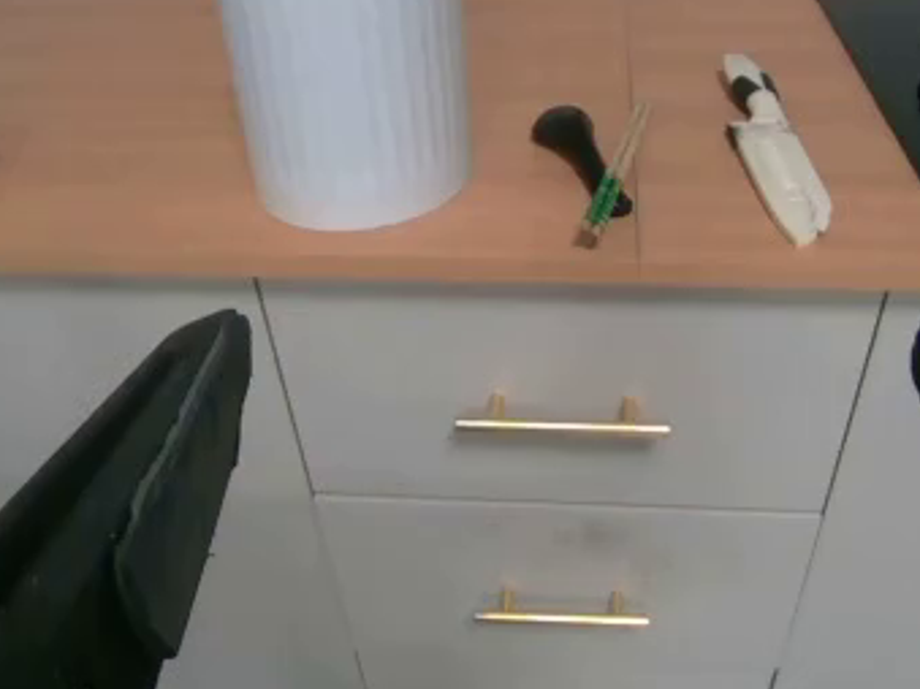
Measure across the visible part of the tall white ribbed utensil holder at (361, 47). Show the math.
True size ≈ 12.8 cm
Edges: (231, 56), (461, 41)
Apparent size = sqrt((461 - 231)^2 + (56 - 41)^2) = 230 px
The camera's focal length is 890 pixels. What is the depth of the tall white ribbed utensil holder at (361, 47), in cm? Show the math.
Distance from the camera = focal length * true size / apparent size = 890 * 12.8 / 230 = 49.5 cm
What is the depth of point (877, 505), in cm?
64.4
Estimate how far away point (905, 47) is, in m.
0.742
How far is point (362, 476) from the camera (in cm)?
65.6
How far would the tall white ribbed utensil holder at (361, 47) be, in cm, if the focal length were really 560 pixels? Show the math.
Distance from the camera = focal length * true size / apparent size = 560 * 12.8 / 230 = 31.2 cm
